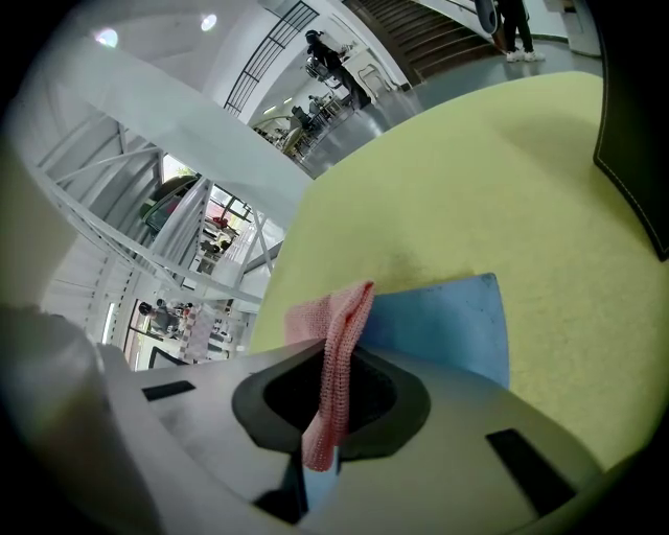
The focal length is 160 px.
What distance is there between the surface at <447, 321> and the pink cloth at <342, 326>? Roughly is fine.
Somewhere around 6cm.
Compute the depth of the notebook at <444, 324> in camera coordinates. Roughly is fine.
About 7cm.
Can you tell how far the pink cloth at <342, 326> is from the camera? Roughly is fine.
That's 9cm.
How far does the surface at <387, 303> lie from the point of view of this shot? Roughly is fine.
The camera is 9cm from the surface at <387, 303>.
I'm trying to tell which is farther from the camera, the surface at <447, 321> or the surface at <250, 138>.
The surface at <250, 138> sits farther back.
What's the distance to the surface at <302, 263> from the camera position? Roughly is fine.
I'd estimate 21cm.
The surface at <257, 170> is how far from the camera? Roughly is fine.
It's 61cm away.
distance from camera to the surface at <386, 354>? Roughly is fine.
Close to 8cm.
